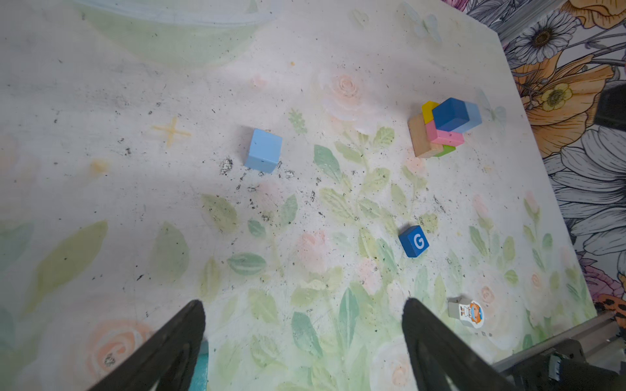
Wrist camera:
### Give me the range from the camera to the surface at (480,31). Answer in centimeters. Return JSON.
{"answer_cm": 59.4}

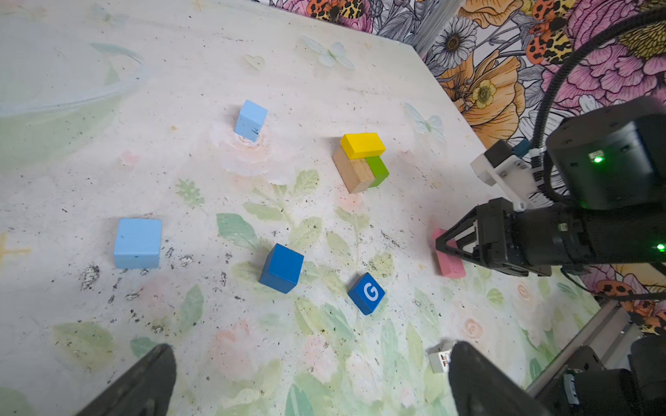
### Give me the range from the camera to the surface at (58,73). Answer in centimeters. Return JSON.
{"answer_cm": 27.7}

